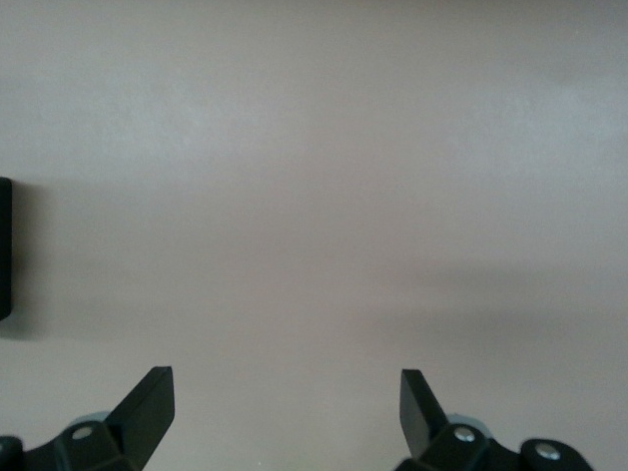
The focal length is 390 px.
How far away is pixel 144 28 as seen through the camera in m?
0.544

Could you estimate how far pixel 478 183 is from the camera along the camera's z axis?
0.563 m

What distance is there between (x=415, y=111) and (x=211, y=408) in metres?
0.562

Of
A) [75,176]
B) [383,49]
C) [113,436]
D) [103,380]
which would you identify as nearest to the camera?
[113,436]

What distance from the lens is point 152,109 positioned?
560 millimetres

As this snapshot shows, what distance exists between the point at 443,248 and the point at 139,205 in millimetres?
462

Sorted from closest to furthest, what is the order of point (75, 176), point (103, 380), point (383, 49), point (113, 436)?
point (113, 436), point (383, 49), point (75, 176), point (103, 380)

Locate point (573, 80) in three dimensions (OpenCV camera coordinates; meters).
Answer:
(0.366, -0.219, 0.538)

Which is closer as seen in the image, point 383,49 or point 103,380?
point 383,49

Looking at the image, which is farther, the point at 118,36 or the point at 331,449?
the point at 331,449

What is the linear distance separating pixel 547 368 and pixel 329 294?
365mm

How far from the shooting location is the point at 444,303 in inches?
23.23

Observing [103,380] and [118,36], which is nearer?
[118,36]

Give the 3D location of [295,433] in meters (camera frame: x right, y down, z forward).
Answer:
(-0.031, 0.325, 0.629)

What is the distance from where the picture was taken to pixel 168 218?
58.2cm

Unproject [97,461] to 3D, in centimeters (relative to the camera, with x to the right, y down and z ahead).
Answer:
(-5.4, 5.6, 9.5)

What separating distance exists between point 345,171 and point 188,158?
232mm

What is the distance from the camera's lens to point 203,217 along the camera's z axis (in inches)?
22.86

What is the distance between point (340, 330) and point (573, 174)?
41.5cm

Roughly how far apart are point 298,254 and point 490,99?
357 millimetres

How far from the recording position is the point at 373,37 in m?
0.537

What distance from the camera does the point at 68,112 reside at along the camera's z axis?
56.4cm

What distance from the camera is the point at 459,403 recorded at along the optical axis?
61.3 cm
